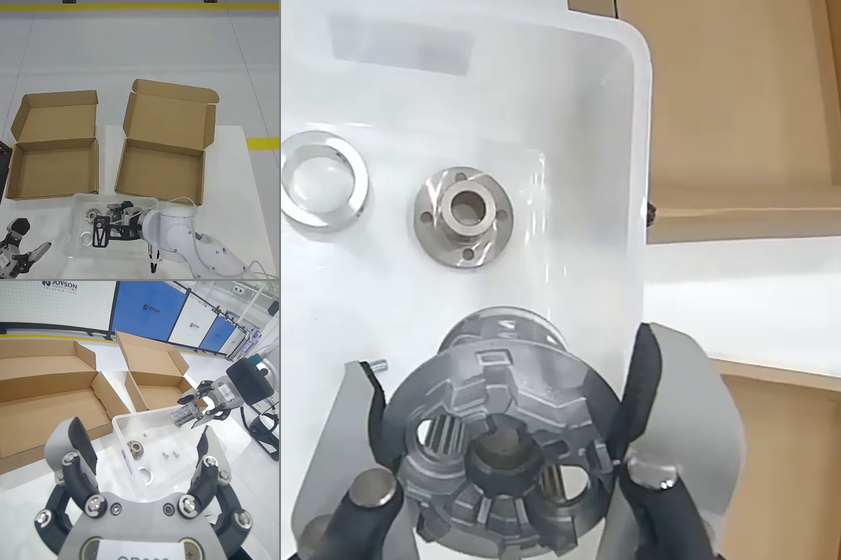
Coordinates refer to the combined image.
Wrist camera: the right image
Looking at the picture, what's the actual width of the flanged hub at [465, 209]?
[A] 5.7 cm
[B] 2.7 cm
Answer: [A] 5.7 cm
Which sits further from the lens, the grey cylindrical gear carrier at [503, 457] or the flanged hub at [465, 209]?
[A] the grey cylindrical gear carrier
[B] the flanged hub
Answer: [B] the flanged hub
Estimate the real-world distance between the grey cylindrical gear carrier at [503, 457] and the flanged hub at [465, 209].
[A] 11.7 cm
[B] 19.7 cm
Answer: [B] 19.7 cm
